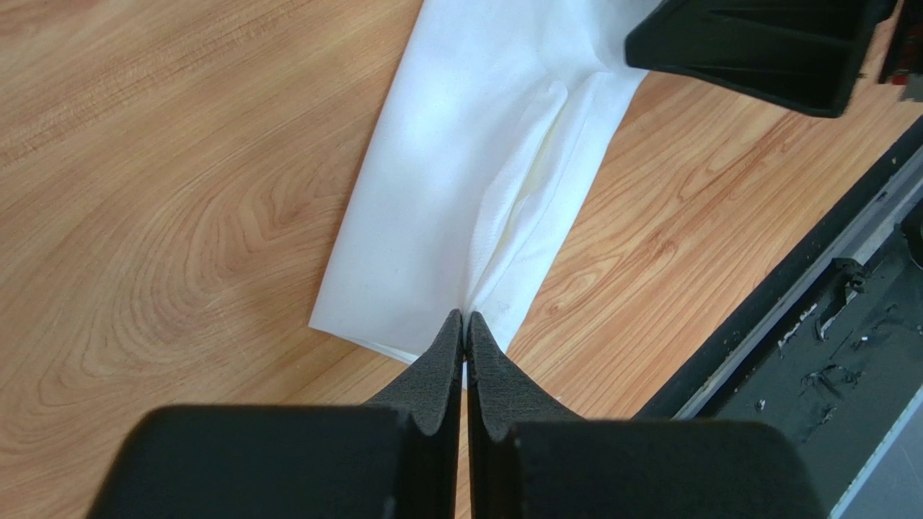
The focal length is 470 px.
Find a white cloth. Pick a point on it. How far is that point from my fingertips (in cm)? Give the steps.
Where the fingertips would meet: at (465, 323), depth ≈ 14.9 cm
White cloth: at (514, 87), depth ≈ 19.5 cm
Ahead = object depth - fingertip depth = 19.5 - 14.9 = 4.6 cm
Right of the fingertips ≈ 2.0 cm
Down from the fingertips ≈ -9.2 cm
Total distance = sqrt(ahead^2 + right^2 + down^2) = sqrt(4.6^2 + 2.0^2 + (-9.2)^2) = 10.5 cm
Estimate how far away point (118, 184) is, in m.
0.149
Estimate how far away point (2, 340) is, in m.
0.140
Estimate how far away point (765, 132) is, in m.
0.261
